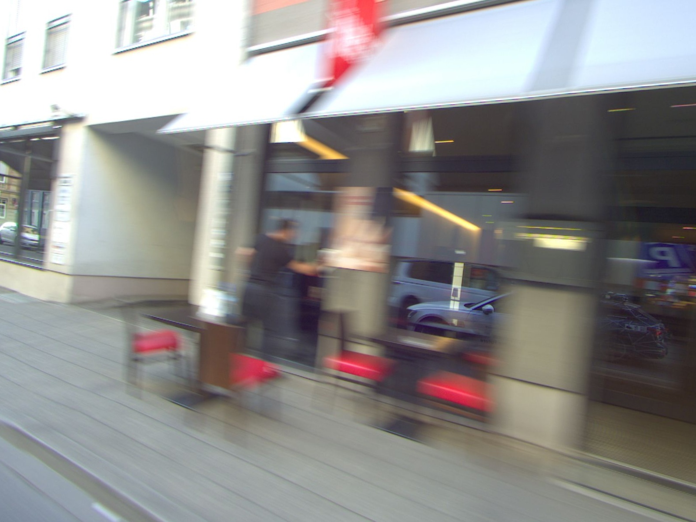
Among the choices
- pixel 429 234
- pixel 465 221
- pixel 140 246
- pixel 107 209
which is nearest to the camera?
pixel 107 209

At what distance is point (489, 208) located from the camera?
1064 centimetres

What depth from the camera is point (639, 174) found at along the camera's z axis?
340 cm

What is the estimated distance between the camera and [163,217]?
8.82m

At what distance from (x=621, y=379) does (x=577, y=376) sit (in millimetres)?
3852

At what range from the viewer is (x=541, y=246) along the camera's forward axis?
355cm

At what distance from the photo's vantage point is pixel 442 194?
9.61 m

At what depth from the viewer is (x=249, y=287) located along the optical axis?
457 cm

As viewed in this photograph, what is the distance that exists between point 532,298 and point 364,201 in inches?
72.6

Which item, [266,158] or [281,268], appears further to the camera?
[266,158]

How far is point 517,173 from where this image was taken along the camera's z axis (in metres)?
3.85

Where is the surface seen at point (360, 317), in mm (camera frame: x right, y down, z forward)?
(128, 556, 4381)

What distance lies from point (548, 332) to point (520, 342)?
232 millimetres

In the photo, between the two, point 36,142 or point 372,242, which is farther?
point 36,142

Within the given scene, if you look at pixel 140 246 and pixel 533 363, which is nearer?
pixel 533 363

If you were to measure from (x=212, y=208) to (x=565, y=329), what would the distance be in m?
4.28

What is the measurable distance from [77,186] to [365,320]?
6.03 m

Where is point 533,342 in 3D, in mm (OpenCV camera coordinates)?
(1534, 646, 3544)

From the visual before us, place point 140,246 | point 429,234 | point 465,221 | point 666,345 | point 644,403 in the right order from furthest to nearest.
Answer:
point 465,221, point 429,234, point 140,246, point 666,345, point 644,403

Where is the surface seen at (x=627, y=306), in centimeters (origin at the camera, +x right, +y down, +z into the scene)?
(457, 72, 705)

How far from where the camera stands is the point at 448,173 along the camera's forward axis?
415 centimetres

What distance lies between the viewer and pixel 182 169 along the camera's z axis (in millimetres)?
9091

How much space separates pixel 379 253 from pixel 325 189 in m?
3.25
